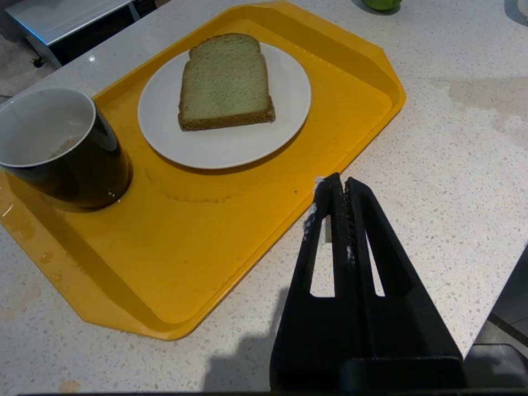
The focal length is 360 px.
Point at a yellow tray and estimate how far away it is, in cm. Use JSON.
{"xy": [188, 275], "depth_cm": 33.7}
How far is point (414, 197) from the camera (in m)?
0.378
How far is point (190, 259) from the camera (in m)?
0.345
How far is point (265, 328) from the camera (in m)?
0.314
